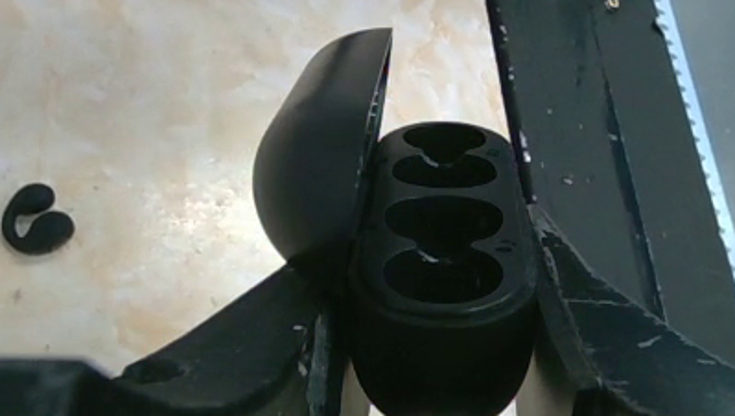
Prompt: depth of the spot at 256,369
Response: The spot at 256,369 has a depth from the camera of 7.8 centimeters.

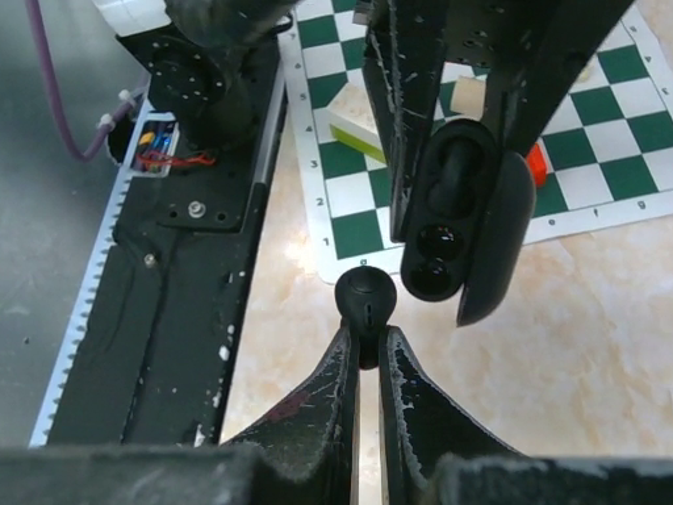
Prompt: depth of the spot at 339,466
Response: The spot at 339,466 has a depth from the camera of 6.5 centimeters.

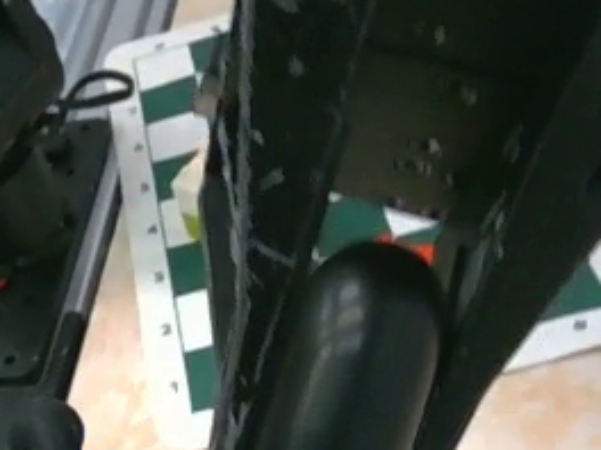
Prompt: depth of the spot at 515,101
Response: The spot at 515,101 has a depth from the camera of 18.3 centimeters.

